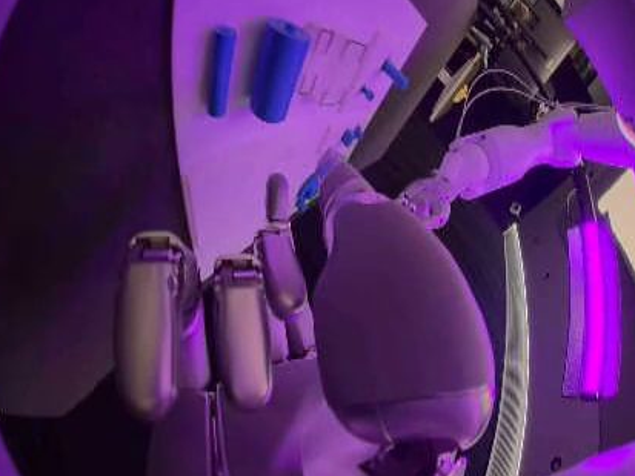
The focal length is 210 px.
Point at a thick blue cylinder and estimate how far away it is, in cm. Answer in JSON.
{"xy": [282, 51], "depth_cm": 11.2}
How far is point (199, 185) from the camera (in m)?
0.176
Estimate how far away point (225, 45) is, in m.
0.093
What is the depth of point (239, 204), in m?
0.257
